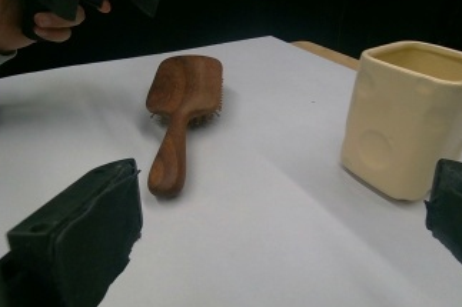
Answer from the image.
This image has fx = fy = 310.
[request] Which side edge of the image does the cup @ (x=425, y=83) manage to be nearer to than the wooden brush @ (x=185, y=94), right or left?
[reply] right
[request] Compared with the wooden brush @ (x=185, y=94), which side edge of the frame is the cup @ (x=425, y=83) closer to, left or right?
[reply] right
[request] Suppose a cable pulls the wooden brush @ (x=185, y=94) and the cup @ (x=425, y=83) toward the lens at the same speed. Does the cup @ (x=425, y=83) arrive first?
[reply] yes
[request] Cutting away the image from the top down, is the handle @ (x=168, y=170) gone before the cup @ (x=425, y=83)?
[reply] no
